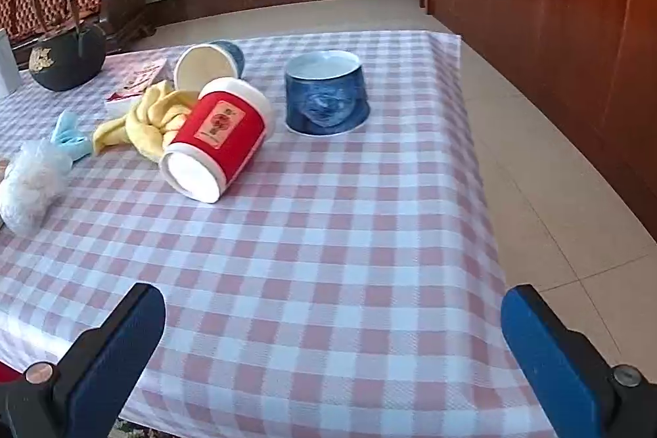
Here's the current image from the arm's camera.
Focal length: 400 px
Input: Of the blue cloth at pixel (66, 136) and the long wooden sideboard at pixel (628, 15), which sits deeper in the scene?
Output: The long wooden sideboard.
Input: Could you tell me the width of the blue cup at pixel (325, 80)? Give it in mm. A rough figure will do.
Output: About 70 mm.
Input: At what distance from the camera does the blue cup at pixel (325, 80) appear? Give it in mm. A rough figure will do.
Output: About 328 mm.
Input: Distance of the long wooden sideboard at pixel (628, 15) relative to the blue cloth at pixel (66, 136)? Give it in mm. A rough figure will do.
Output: About 1107 mm.
